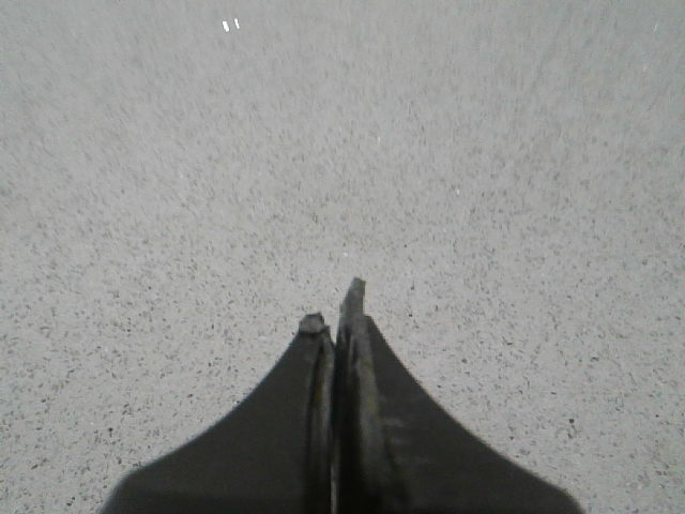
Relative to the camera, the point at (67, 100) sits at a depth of 46.5 centimeters.
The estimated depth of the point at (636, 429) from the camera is 27.3 centimeters.
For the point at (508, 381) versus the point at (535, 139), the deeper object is the point at (535, 139).
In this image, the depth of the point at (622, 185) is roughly 38.4 centimeters.
